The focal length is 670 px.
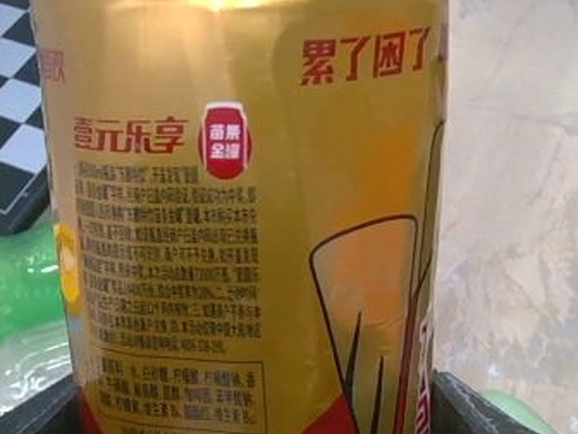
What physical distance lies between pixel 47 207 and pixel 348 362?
0.400 metres

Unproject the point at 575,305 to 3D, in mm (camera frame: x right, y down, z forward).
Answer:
(183, 57, 420)

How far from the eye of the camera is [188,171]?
0.283 feet

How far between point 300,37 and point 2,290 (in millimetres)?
317

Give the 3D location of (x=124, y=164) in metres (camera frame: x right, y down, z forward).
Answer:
(-0.021, -0.007, 0.088)

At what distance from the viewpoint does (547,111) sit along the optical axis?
20.78 inches

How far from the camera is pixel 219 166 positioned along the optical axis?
0.281ft

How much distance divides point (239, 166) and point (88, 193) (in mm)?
22

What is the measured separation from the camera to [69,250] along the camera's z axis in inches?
3.83

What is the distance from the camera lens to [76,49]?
0.089 m

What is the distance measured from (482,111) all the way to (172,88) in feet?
1.557

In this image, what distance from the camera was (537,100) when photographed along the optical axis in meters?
0.534

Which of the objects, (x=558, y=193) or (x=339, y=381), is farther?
(x=558, y=193)

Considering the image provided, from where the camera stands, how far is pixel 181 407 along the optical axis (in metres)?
0.095

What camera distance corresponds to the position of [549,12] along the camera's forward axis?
603 mm

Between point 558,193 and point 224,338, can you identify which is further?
point 558,193

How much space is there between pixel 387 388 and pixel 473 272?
0.351 metres

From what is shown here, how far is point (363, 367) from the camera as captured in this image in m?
0.096

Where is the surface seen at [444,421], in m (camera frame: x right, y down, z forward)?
(0.030, 0.039, 0.126)

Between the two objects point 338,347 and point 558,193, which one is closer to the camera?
point 338,347
